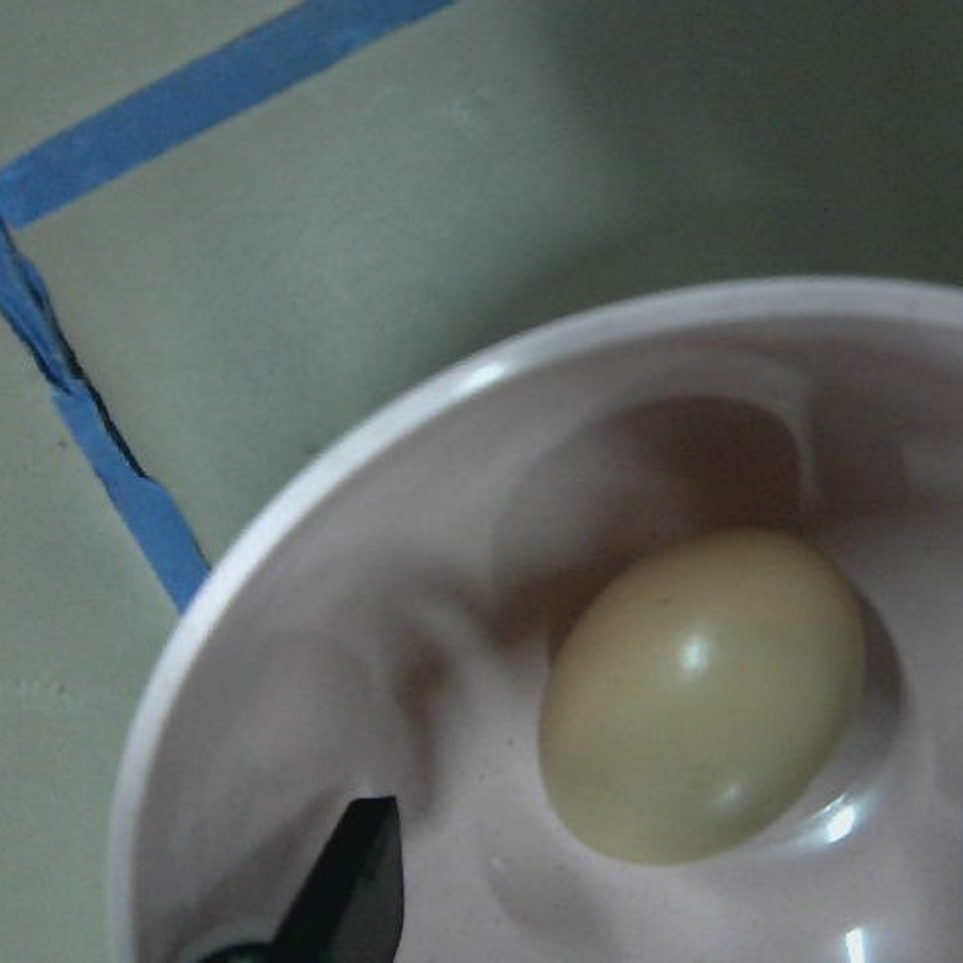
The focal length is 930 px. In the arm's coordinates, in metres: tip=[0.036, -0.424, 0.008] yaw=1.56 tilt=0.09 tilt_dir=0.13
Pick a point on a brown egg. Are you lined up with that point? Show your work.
Brown egg: at (701, 691)
Going straight down, the gripper lands at: (677, 818)
Error right in the picture ~ 0.002 m
Error up in the picture ~ 0.034 m
Picture right, in the arm's axes = (cos(yaw), sin(yaw)) = (cos(1.56), sin(1.56)) = (0.011, 1.000)
Picture up, in the arm's axes = (-sin(yaw), cos(yaw)) = (-1.000, 0.011)
Move = error right * picture right + error up * picture up = 0.002 * (0.011, 1.000) + 0.034 * (-1.000, 0.011) = (-0.034, 0.002) m
Target = tip + move = (0.036, -0.424) + (-0.034, 0.002) = (0.002, -0.422) m
Distance to move = sqrt((-0.034)**2 + 0.002**2) = 0.034 m
Lined up (within 0.02 m)? 0.034 >= 0.02, so no
